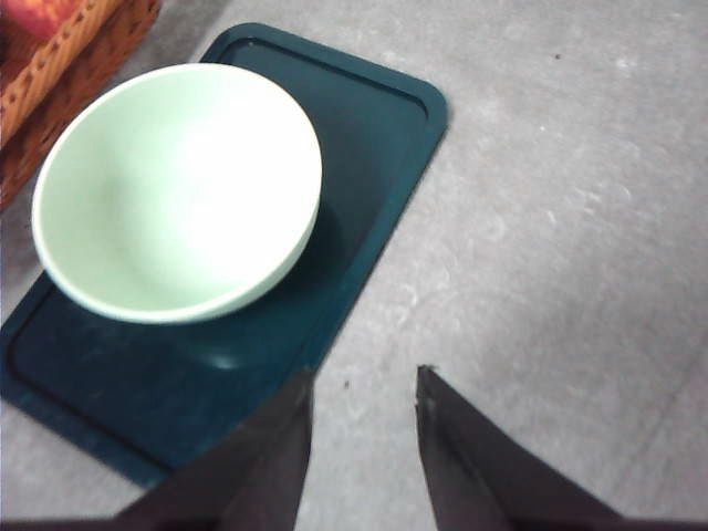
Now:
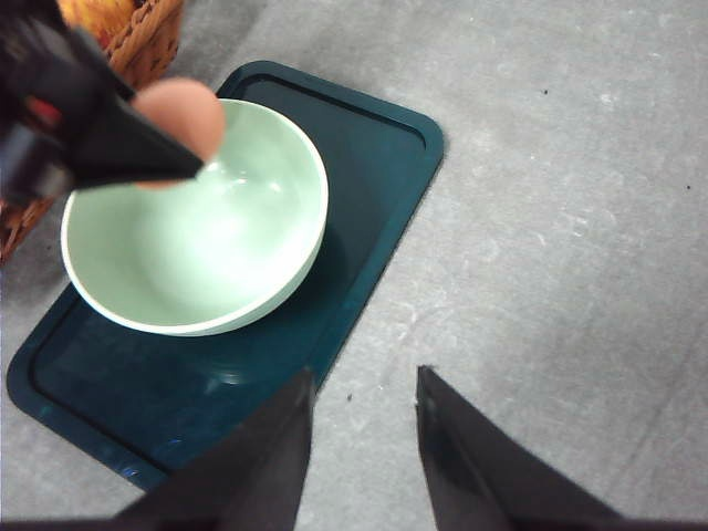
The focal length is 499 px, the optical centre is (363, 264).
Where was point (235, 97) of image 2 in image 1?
[222, 62]
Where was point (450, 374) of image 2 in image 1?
[453, 361]
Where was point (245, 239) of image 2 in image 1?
[234, 216]
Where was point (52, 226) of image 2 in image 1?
[28, 203]
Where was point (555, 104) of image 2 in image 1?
[568, 70]
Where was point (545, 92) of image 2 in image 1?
[557, 57]
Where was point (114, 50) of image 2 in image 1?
[86, 11]
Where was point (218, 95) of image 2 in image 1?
[204, 60]
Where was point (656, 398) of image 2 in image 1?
[670, 385]
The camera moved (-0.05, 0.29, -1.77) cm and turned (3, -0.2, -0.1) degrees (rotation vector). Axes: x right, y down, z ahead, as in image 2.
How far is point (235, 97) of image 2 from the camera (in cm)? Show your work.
Same point in image 1: (222, 62)
Lens distortion: small
Without the rotation = (222, 62) rotated by (-3, 0.2, 0.1) degrees = (227, 92)
Shift in x = 227 - 235 = -8 px, too small to triangulate
Depth by eye ~ 35.4 cm
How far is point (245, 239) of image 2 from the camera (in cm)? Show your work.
Same point in image 1: (234, 216)
Lens distortion: small
Without the rotation = (234, 216) rotated by (-3, 0.2, 0.1) degrees = (236, 242)
Shift in x = 236 - 245 = -9 px, too small to triangulate
Depth by eye ~ 30.3 cm
